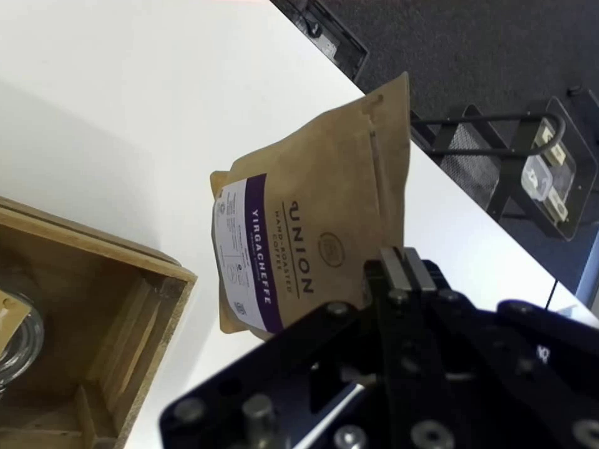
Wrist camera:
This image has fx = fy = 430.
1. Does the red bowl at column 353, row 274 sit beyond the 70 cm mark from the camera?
I can't find the red bowl in this picture.
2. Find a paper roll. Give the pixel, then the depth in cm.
This image doesn't seem to have a paper roll in it.
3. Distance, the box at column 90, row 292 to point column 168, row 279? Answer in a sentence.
The direct distance between the box at column 90, row 292 and point column 168, row 279 works out to 12.4 cm.
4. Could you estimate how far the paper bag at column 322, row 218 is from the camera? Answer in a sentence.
Relative to the camera, the paper bag at column 322, row 218 sits at a depth of 18.9 cm.
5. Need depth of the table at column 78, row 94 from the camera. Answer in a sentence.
The table at column 78, row 94 has a depth from the camera of 51.8 cm.
